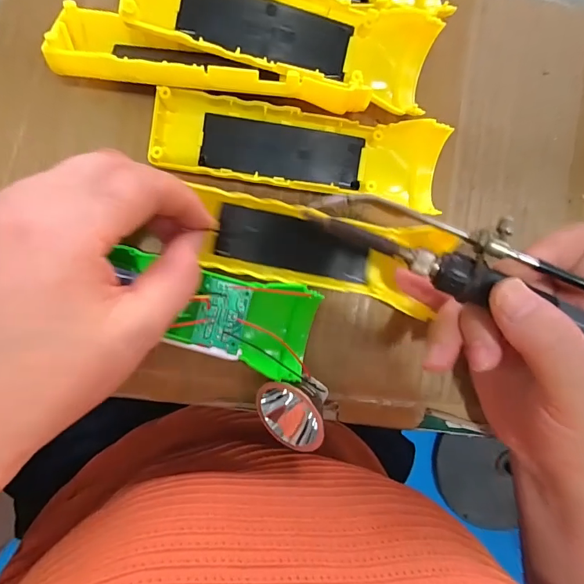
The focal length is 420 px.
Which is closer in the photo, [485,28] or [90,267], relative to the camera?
[90,267]

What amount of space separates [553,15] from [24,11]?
319 millimetres

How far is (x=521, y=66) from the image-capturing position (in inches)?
10.75

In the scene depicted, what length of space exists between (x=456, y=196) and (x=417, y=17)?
0.103 meters

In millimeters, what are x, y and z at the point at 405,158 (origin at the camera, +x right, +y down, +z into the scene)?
(66, -78, 247)

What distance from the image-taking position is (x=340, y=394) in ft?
0.858

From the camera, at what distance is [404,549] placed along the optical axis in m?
0.206

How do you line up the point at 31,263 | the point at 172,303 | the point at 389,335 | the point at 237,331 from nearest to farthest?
1. the point at 31,263
2. the point at 172,303
3. the point at 237,331
4. the point at 389,335

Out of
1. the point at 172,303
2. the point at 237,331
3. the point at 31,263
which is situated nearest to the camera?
the point at 31,263

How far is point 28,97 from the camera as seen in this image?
0.759 feet

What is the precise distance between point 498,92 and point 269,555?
296 mm

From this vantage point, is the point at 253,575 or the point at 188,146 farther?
the point at 188,146

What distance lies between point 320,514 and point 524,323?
13.8cm

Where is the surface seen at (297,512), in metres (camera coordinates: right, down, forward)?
(0.003, 0.114, 0.218)

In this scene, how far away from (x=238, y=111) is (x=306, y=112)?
3.8 cm

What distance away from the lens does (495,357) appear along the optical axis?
0.195 meters

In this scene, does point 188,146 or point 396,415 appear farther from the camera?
point 396,415

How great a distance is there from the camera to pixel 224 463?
26.5 cm

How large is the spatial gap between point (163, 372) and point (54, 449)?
179 mm

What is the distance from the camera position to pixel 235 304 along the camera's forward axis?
22.6cm

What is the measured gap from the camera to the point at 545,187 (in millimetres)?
275

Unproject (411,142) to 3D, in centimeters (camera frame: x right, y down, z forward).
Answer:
(6.8, -8.5, 24.1)

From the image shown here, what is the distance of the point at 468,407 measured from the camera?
0.277 metres
